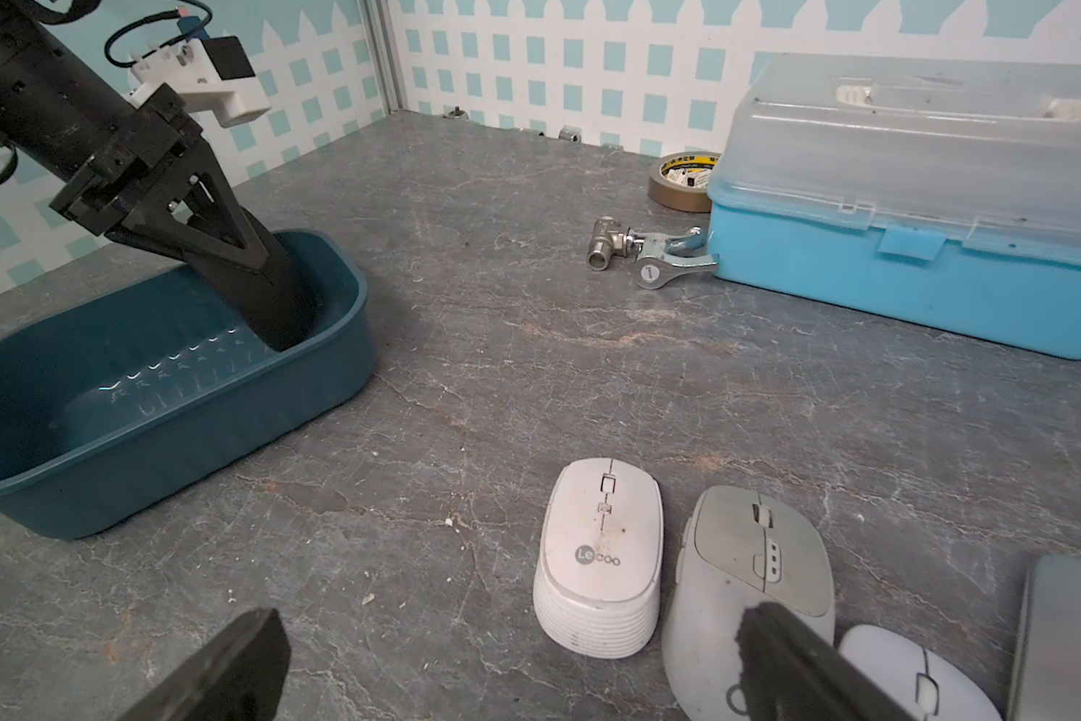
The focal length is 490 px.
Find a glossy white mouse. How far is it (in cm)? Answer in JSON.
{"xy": [602, 526], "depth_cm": 23.6}
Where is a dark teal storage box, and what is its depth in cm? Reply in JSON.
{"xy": [137, 390], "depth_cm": 38.5}
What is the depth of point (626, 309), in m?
0.405
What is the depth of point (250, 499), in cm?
30.4
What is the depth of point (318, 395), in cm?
33.1
